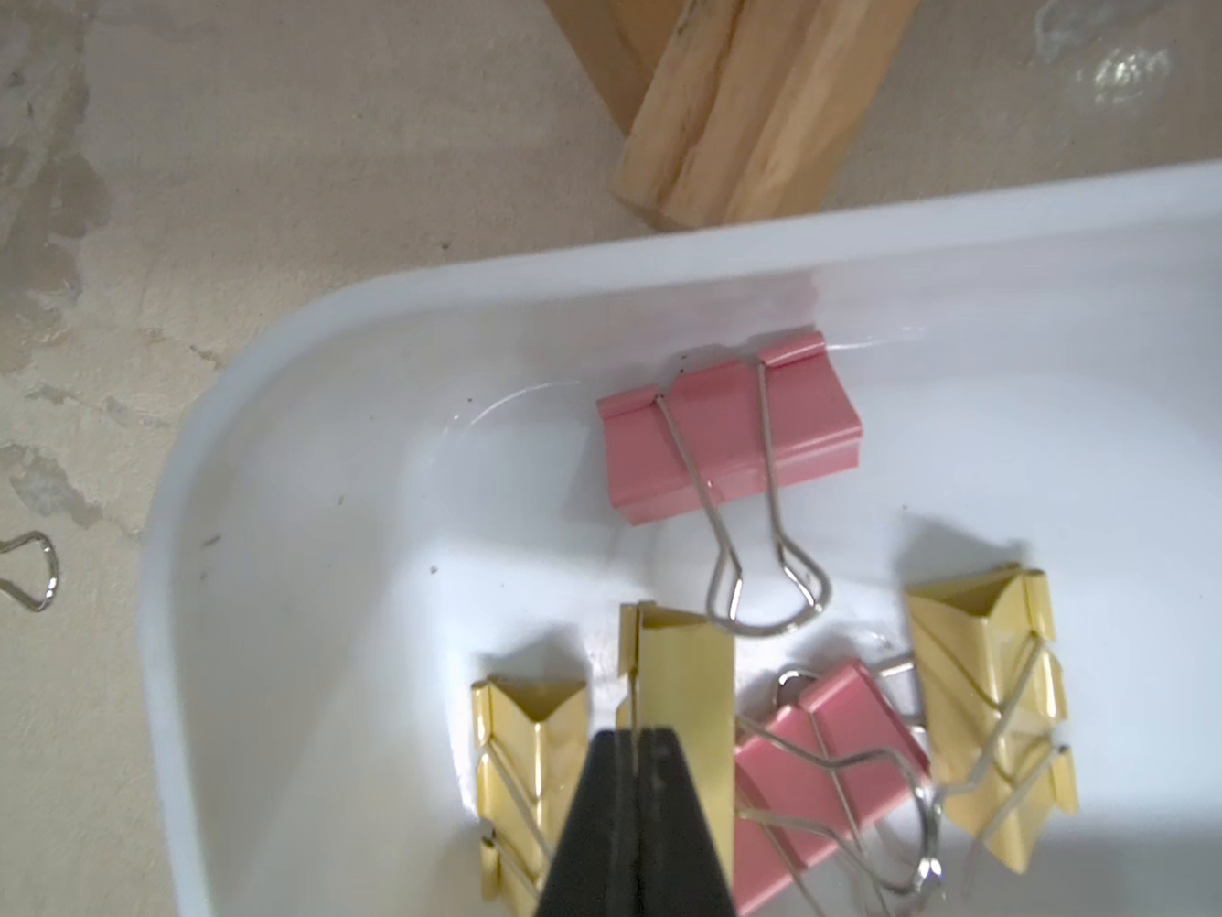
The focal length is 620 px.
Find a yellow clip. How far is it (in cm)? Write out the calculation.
Position in the image: (982, 622)
Edge pixels: (930, 733), (1067, 711)
Apparent size = sqrt((1067 - 930)^2 + (733 - 711)^2) = 139 px
Physical size: about 2.7 cm
Depth = focal length * physical size / apparent size = 620 * 2.7 / 139 = 12.0 cm
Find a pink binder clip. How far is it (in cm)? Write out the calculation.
Position in the image: (708, 443)
Edge pixels: (706, 369), (789, 631)
Apparent size = sqrt((789 - 706)^2 + (631 - 369)^2) = 275 px
Physical size: about 5.9 cm
Depth = focal length * physical size / apparent size = 620 * 5.9 / 275 = 13.3 cm
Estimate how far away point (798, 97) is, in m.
0.075
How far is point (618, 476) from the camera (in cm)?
12.6
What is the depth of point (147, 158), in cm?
14.4
